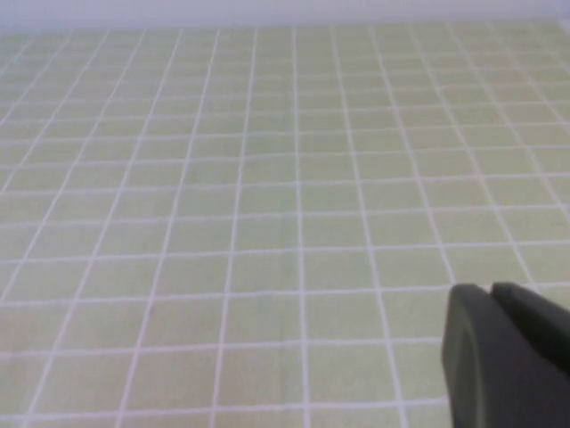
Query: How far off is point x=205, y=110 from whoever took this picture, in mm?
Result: 576
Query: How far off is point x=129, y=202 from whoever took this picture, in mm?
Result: 445
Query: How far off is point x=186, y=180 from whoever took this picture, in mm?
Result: 473
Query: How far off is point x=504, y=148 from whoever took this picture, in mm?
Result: 520
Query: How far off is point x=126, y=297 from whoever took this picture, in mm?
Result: 368
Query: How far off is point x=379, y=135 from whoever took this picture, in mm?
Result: 537
